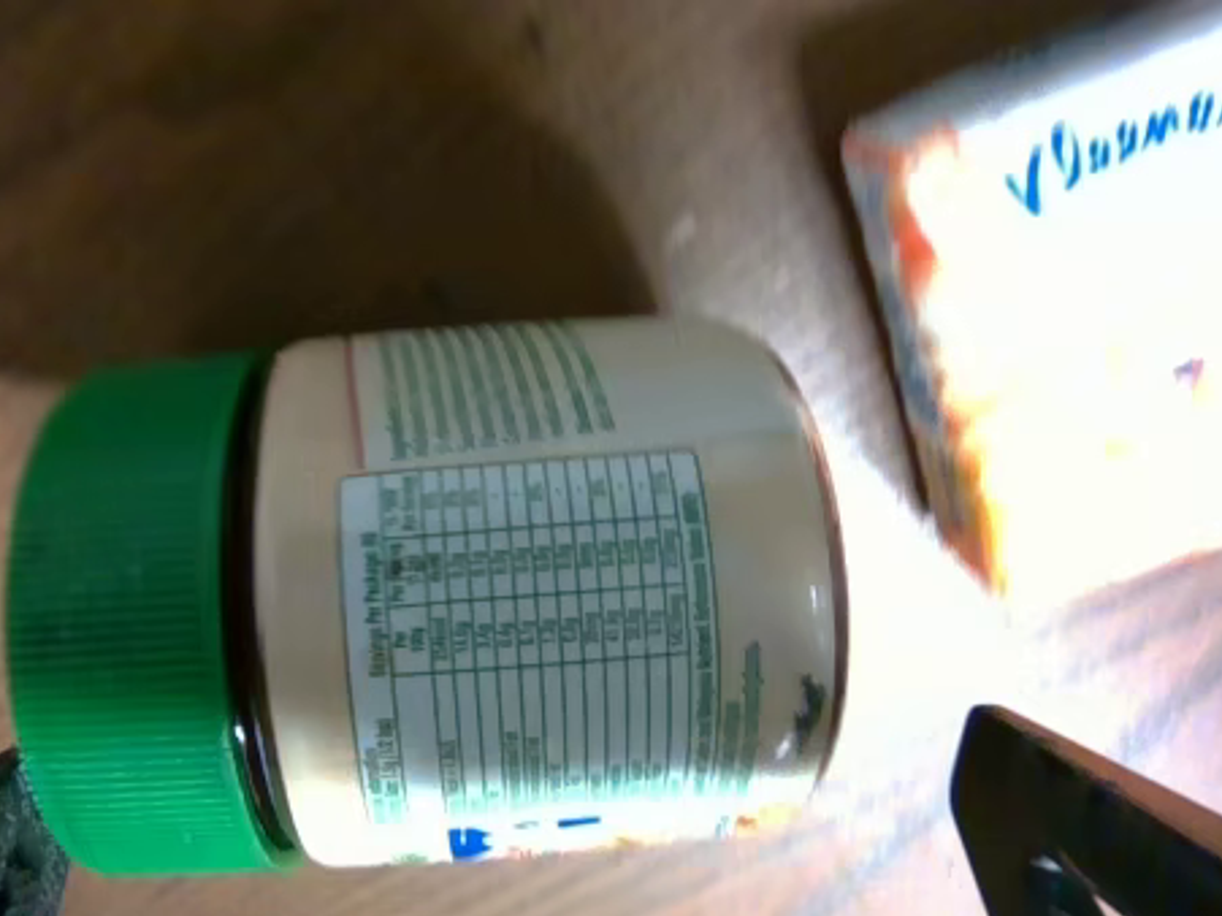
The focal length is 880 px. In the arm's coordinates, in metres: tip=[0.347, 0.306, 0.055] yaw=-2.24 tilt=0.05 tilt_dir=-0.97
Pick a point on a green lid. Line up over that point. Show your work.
Green lid: at (123, 695)
Where the gripper would land: (488, 807)
Gap right in the picture ≈ -0.036 m
Gap up in the picture ≈ 0.016 m
Picture right, in the arm's axes = (cos(yaw), sin(yaw)) = (cos(-2.24), sin(-2.24)) = (-0.620, -0.784)
Picture up, in the arm's axes = (-sin(yaw), cos(yaw)) = (0.784, -0.620)
Move = gap right * picture right + gap up * picture up = -0.036 * (-0.620, -0.784) + 0.016 * (0.784, -0.620) = (0.035, 0.018) m
New position = tip + move = (0.347, 0.306) + (0.035, 0.018) = (0.382, 0.324) m
Distance to move = sqrt(0.035^2 + 0.018^2) = 0.039 m
Lined up before moving (within 0.02 m)? 0.039 >= 0.02, so no
